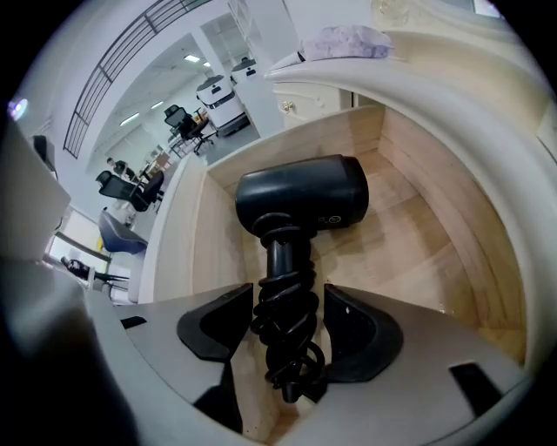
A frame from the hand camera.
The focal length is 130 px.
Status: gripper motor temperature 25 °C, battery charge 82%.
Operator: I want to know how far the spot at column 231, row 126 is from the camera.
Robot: 1988 millimetres
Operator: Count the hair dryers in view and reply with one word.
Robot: One
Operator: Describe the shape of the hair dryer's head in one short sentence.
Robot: It is a short, thick cylinder with rounded edges.
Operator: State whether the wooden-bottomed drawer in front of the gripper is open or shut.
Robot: Open
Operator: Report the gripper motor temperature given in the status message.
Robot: 25 °C
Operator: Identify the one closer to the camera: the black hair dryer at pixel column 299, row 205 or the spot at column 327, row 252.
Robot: the black hair dryer at pixel column 299, row 205
